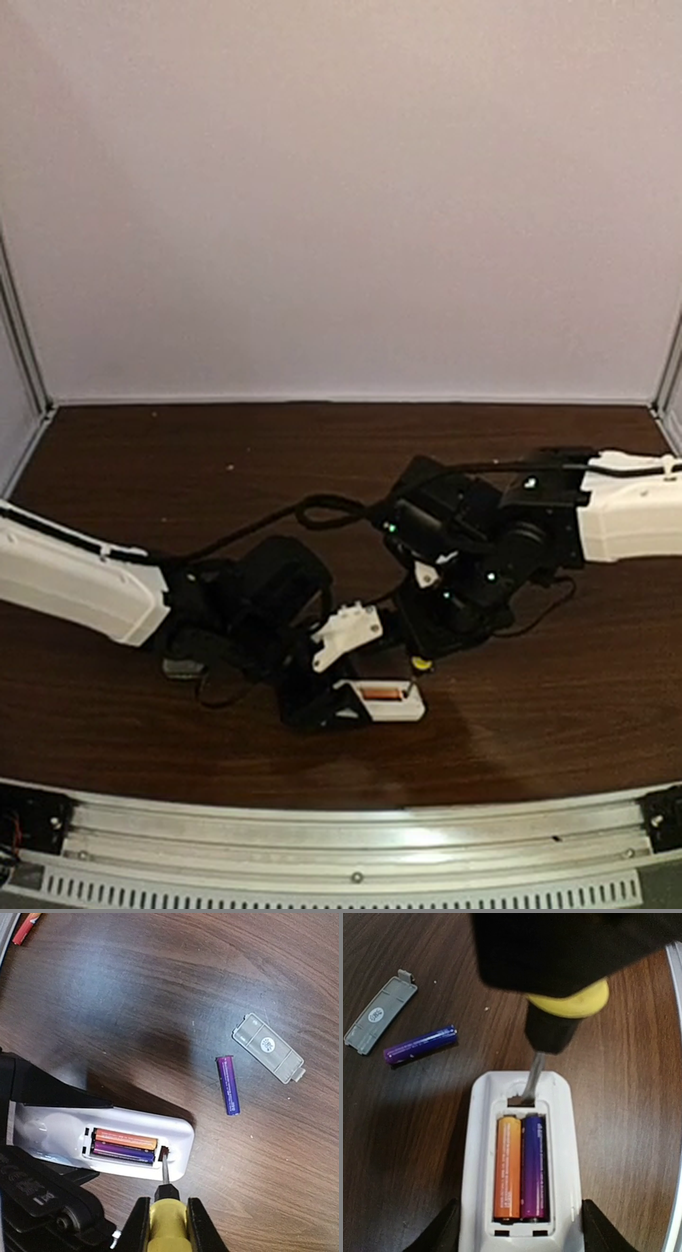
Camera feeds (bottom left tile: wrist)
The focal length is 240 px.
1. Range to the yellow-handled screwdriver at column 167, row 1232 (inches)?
2.6 inches
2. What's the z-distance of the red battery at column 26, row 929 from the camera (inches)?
6.8 inches
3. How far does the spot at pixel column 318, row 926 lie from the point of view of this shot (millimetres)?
143 millimetres
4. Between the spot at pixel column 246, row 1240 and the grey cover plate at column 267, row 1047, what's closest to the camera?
The grey cover plate at column 267, row 1047
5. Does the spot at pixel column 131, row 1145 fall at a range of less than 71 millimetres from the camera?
No
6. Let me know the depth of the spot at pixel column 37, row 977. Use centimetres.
18.6 centimetres
